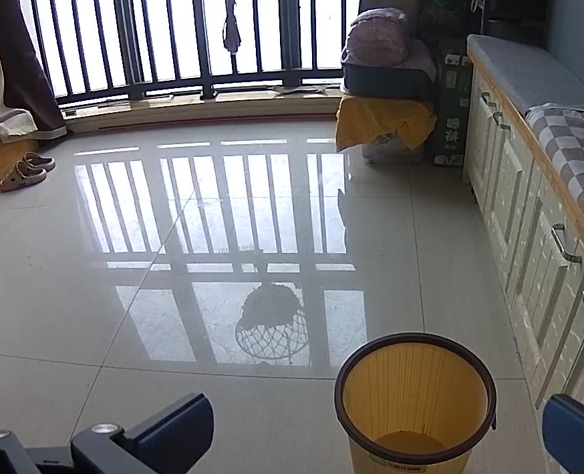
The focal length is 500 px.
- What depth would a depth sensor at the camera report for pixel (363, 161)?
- About 1.95 m.
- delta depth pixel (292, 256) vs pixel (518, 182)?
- About 0.42 m.
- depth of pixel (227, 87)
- About 2.46 m.
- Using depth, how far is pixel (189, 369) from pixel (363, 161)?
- About 1.14 m.
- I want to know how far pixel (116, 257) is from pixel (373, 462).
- About 1.15 m.
